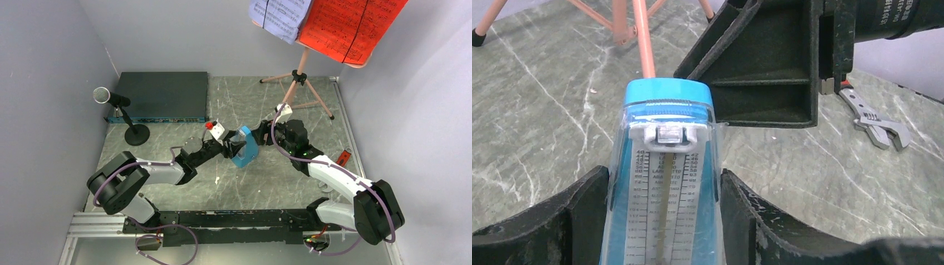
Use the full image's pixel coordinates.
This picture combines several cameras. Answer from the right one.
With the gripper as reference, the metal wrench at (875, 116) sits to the right.
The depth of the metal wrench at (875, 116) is 440 mm.
